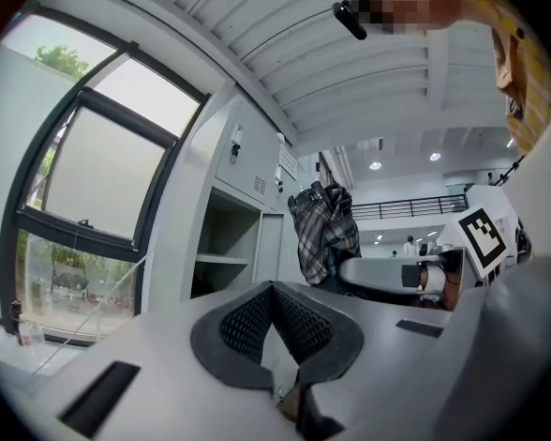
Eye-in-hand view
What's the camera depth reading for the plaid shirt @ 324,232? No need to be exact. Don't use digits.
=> Sixteen centimetres
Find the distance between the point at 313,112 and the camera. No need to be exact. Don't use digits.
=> One hundred fifty-seven centimetres
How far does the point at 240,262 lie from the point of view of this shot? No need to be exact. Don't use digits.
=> Fifty-five centimetres
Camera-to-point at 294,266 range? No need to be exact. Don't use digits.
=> Fifty-one centimetres
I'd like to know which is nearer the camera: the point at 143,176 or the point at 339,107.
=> The point at 143,176
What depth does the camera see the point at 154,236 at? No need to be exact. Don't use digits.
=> Seventy centimetres
